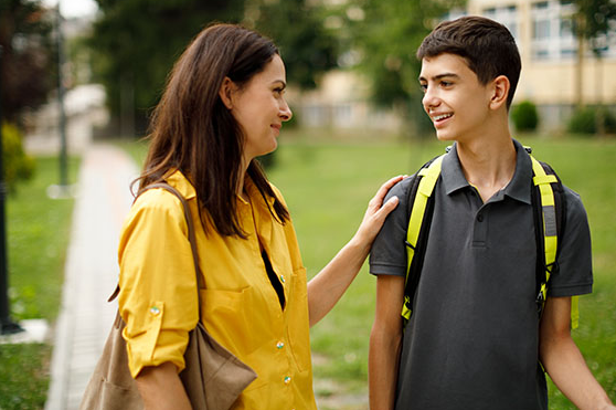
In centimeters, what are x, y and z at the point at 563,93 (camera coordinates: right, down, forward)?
(1175, -513, 3179)

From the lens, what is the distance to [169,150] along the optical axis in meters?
2.17

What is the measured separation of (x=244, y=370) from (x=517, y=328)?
0.88 meters

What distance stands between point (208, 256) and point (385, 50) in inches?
1107

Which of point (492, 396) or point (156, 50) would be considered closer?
point (492, 396)

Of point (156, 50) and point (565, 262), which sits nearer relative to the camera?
point (565, 262)

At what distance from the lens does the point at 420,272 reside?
2.34 meters

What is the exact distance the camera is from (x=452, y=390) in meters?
2.24

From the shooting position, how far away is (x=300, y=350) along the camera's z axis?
2317 millimetres

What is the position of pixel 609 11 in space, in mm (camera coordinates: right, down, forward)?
(2801, -1792, 6412)

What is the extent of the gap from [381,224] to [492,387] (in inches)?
25.9

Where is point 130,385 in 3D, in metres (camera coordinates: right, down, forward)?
(-0.52, 0.53, 2.05)

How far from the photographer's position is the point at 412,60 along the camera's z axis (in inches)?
1056

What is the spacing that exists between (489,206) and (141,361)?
1.18 m

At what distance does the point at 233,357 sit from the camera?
202 centimetres

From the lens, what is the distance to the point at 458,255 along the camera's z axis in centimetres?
225

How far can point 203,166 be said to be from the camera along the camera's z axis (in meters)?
2.08

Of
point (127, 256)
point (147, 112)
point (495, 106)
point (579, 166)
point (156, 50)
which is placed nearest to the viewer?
point (127, 256)

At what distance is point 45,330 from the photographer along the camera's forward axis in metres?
7.21

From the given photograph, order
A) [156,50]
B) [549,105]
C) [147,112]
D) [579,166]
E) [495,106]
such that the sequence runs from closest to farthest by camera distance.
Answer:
[495,106], [147,112], [579,166], [549,105], [156,50]

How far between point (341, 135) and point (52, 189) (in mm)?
22649

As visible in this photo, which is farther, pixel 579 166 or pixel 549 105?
pixel 549 105

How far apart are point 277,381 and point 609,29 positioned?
5.75 metres
